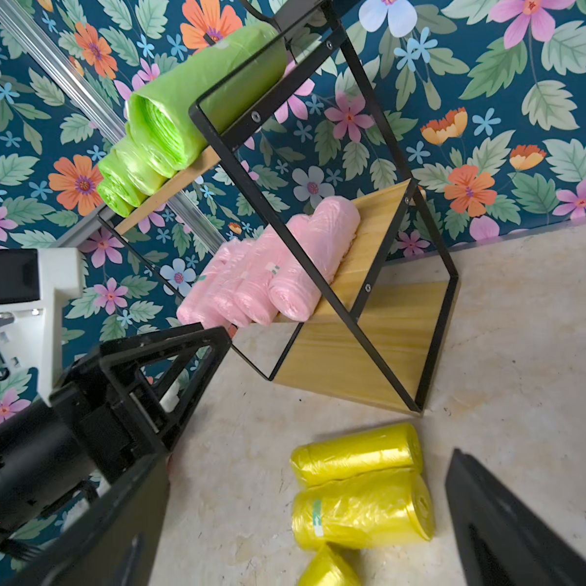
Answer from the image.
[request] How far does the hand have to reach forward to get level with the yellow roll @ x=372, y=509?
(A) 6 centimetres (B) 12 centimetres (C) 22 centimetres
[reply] B
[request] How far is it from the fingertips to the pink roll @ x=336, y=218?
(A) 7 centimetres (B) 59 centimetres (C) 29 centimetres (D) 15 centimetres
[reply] C
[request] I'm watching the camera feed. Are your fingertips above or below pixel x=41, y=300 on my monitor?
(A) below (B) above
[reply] A
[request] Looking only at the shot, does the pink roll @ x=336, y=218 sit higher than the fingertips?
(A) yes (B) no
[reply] A
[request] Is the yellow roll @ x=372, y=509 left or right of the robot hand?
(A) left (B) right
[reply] B
